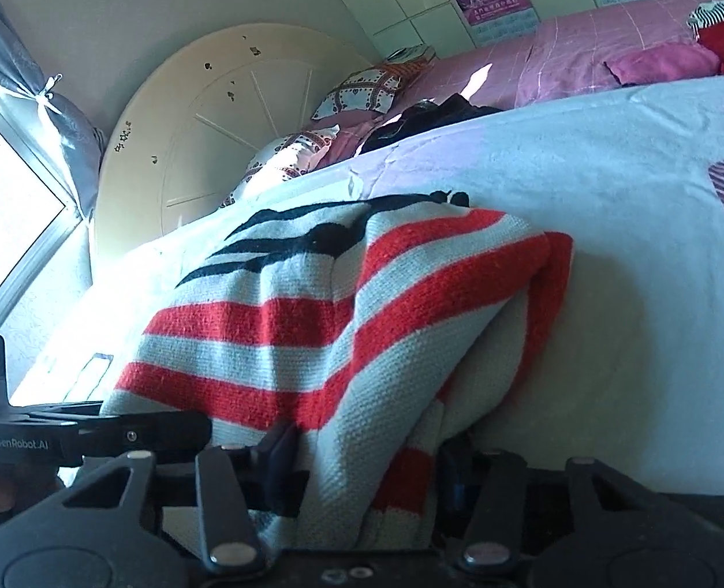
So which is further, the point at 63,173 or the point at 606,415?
the point at 63,173
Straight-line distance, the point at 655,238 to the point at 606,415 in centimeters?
about 8.8 centimeters
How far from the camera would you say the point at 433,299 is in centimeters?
about 10.7 centimeters
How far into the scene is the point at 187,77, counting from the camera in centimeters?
about 137.7 centimeters
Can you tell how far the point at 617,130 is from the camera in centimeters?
about 22.1 centimeters
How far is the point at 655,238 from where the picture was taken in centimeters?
about 15.6 centimeters
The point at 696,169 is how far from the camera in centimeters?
about 16.4 centimeters
